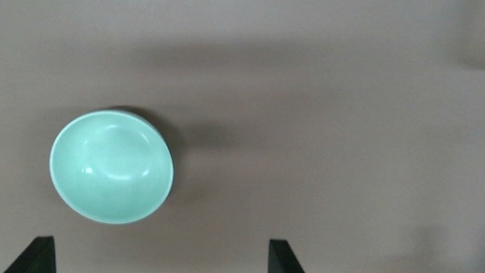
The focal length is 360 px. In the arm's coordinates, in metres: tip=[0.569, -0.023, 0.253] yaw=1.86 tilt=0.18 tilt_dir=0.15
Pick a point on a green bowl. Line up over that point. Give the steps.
Green bowl: pixel (110, 159)
Going straight down, the gripper lands at: (183, 97)
Offset right in the image ≈ -0.089 m
Offset up in the image ≈ -0.076 m
Image right, in the arm's axes = (cos(yaw), sin(yaw)) = (cos(1.86), sin(1.86)) = (-0.285, 0.958)
Image up, in the arm's axes = (-sin(yaw), cos(yaw)) = (-0.958, -0.285)
Move = offset right × image right + offset up × image up = -0.089 × (-0.285, 0.958) + (-0.076) × (-0.958, -0.285) = (0.098, -0.064) m
Target = tip + move = (0.569, -0.023) + (0.098, -0.064) = (0.667, -0.087) m
Length of the move = √(0.098² + (-0.064)²) = 0.117 m
Already lined up (within 0.02 m)? 0.117 ≥ 0.02, so no
